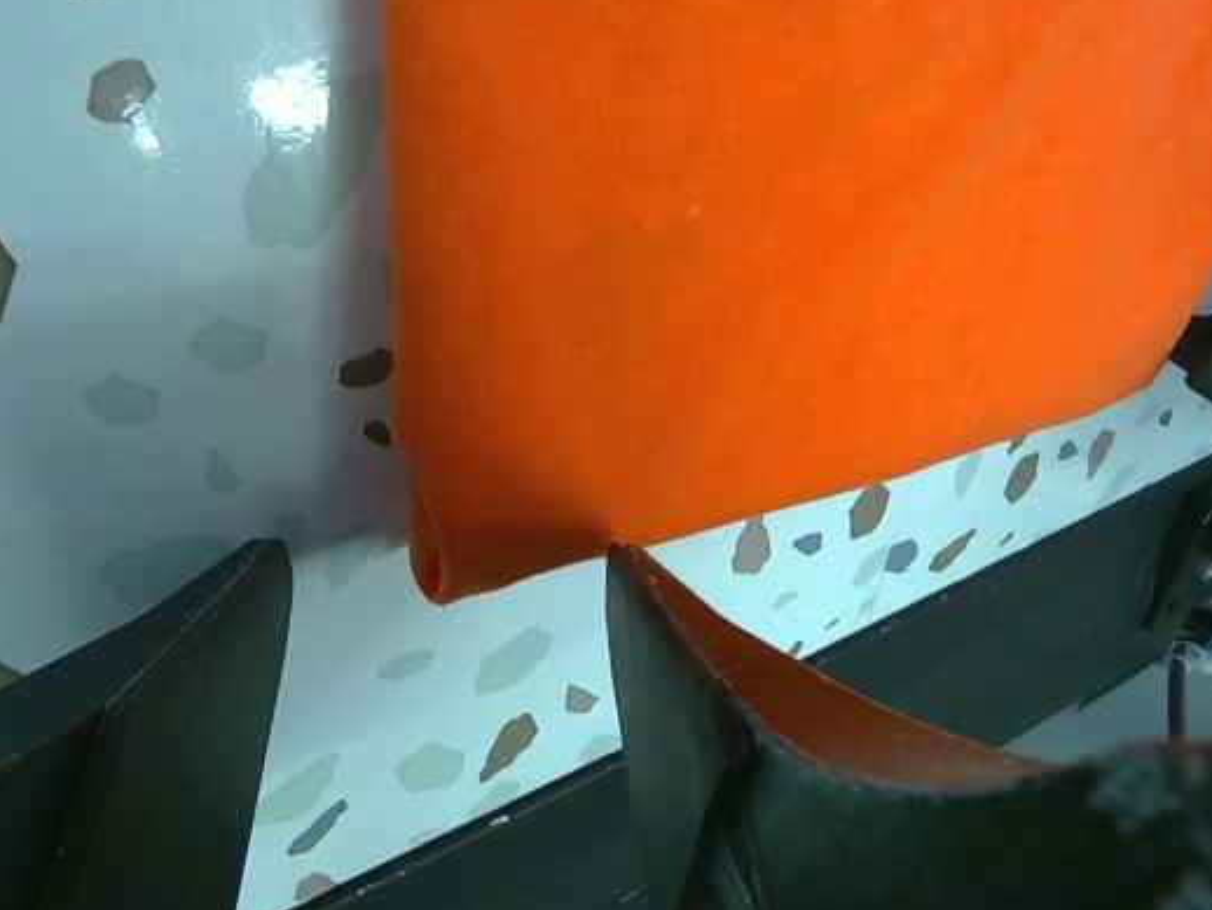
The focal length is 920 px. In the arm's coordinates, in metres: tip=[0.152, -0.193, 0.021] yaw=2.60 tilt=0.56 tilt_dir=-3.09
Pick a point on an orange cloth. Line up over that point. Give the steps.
Orange cloth: at (810, 153)
Where the gripper would land: (444, 555)
Error right in the image ≈ 0.065 m
Error up in the image ≈ 0.058 m
Image right, in the arm's axes = (cos(yaw), sin(yaw)) = (cos(2.60), sin(2.60)) = (-0.857, 0.516)
Image up, in the arm's axes = (-sin(yaw), cos(yaw)) = (-0.516, -0.857)
Move = error right × image right + error up × image up = 0.065 × (-0.857, 0.516) + 0.058 × (-0.516, -0.857) = (-0.086, -0.016) m
Goal = tip + move = (0.152, -0.193) + (-0.086, -0.016) = (0.066, -0.209) m
Length of the move = √((-0.086)² + (-0.016)²) = 0.087 m
Lined up to begin with (within 0.02 m)? 0.087 ≥ 0.02, so no
